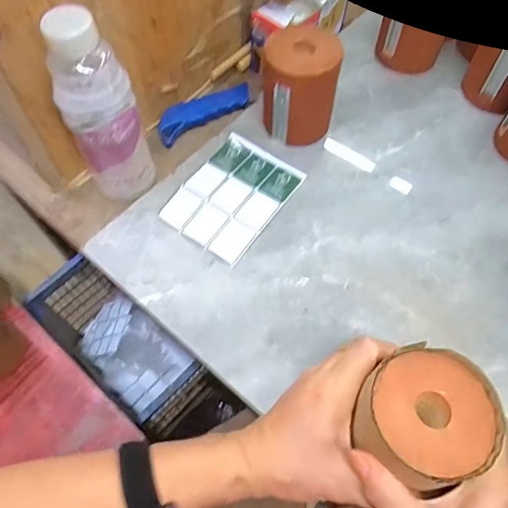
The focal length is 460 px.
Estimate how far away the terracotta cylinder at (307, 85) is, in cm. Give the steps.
Edge pixels: (310, 25), (285, 144)
Actual size ≈ 13.2 cm
Size in pixels = √((310 - 285)² + (144 - 25)²) = 122 px
Distance from the camera = focal length · actual size / size in pixels = 460 · 13.2 / 122 = 49.8 cm
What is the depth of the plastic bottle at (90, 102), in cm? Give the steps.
Edge pixels: (51, 8), (143, 192)
Actual size ≈ 19.1 cm
Size in pixels = √((143 - 51)² + (192 - 8)²) = 206 px
Distance from the camera = focal length · actual size / size in pixels = 460 · 19.1 / 206 = 42.7 cm
